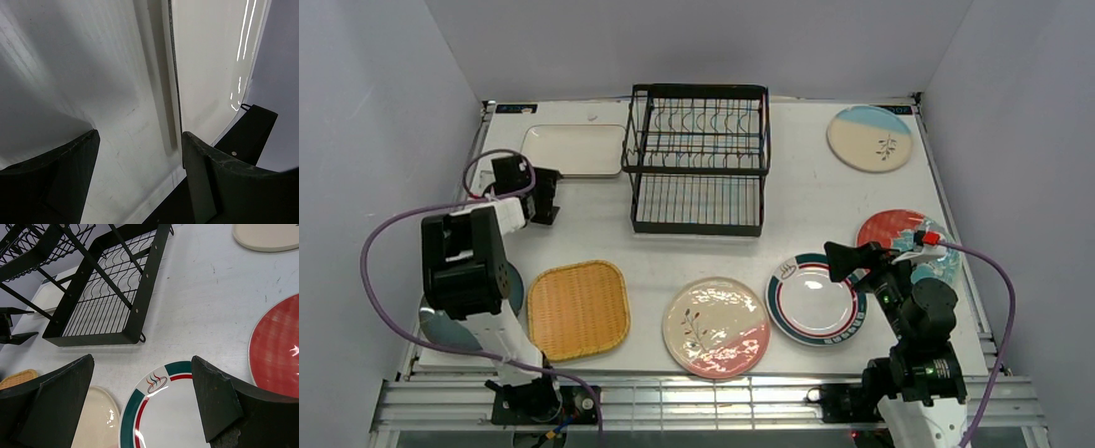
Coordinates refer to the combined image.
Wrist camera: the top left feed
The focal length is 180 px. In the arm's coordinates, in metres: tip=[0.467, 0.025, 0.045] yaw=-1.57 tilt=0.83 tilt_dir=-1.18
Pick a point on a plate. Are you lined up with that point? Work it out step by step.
Plate: at (210, 56)
Going straight down, the gripper lands at: (117, 119)
Gap right in the picture ~ 0.144 m
Gap up in the picture ~ 0.029 m
Picture right, in the arm's axes = (cos(yaw), sin(yaw)) = (cos(-1.57), sin(-1.57)) = (0.001, -1.000)
Picture up, in the arm's axes = (-sin(yaw), cos(yaw)) = (1.000, 0.001)
Move = gap right * picture right + gap up * picture up = 0.144 * (0.001, -1.000) + 0.029 * (1.000, 0.001) = (0.029, -0.144) m
New position = tip + move = (0.467, 0.025) + (0.029, -0.144) = (0.496, -0.119) m
Distance to move = sqrt(0.029**2 + (-0.144)**2) = 0.147 m
Lined up (within 0.02 m)? 0.147 >= 0.02, so no
